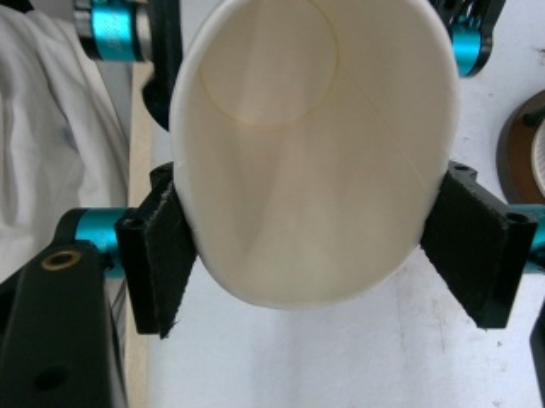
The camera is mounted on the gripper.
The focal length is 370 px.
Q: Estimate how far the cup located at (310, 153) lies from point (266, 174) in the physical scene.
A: 1.8 centimetres
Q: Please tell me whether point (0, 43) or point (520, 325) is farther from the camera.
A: Point (0, 43)
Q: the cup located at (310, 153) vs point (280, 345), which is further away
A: Point (280, 345)
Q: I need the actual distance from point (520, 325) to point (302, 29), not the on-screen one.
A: 20.5 centimetres
